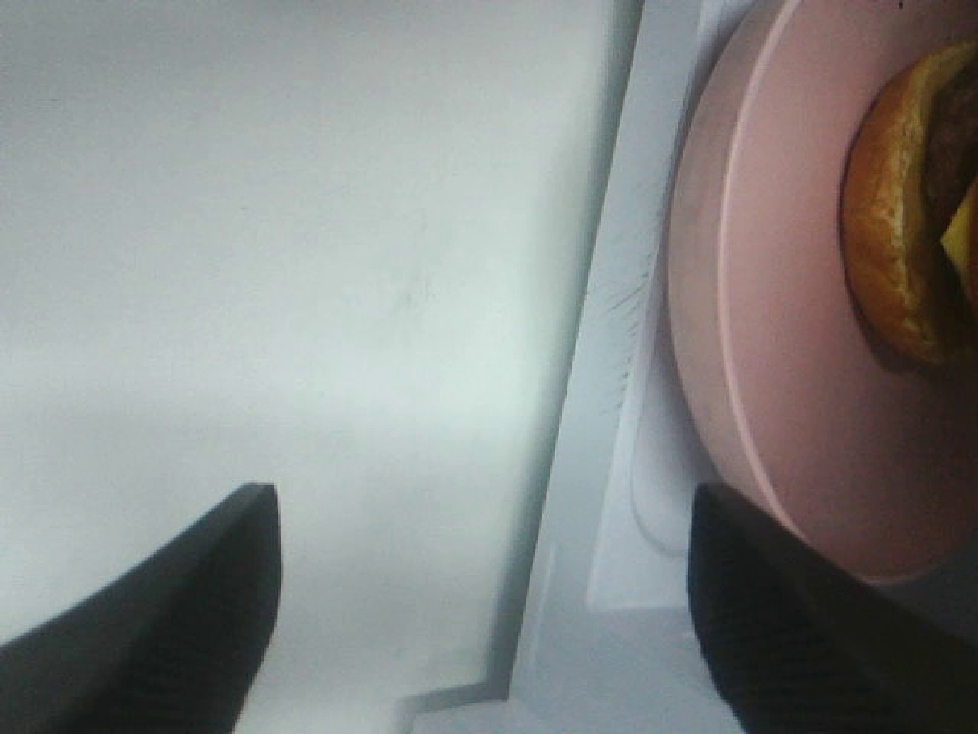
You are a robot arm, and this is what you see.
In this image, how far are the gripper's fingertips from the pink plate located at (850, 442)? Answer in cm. 20.4
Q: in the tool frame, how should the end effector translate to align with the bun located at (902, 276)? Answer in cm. right: 13.7 and up: 0.1
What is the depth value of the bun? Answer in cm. 25.1
